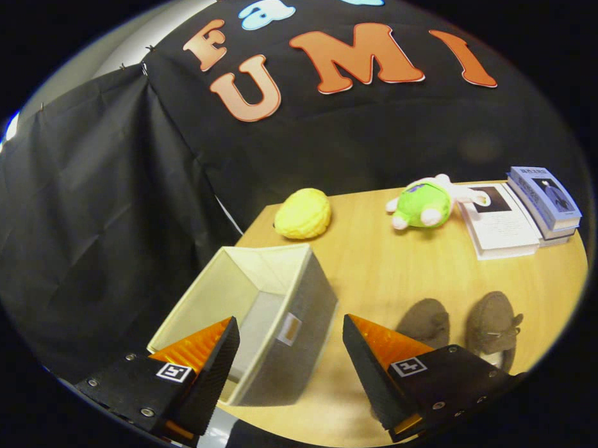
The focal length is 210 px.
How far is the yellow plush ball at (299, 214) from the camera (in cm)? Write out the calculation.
True span ≈ 15.2 cm
Edge pixels: (274, 214), (331, 214)
Span in the image = 331 − 274 = 57 px
Depth = focal length × true span / span in the image = 210 × 15.2 / 57 = 56.0 cm
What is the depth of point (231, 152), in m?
0.854
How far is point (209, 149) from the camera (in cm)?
87.5
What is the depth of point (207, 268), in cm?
34.5
